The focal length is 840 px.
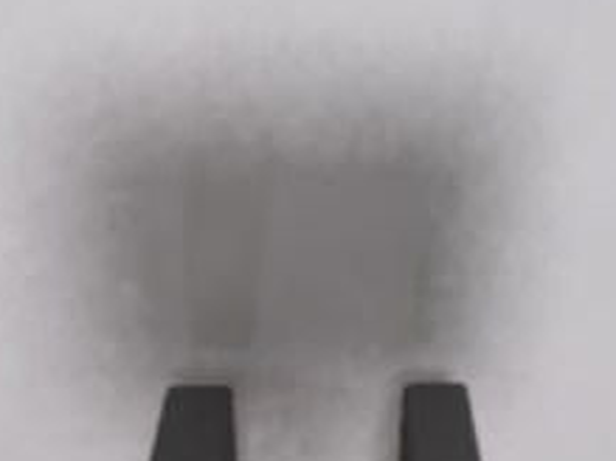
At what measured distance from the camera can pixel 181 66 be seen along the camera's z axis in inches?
3.86

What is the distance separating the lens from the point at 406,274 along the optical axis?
11.5cm

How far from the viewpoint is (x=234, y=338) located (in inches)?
4.84

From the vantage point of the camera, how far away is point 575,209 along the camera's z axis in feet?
0.352

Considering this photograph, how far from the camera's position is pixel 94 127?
0.340 ft
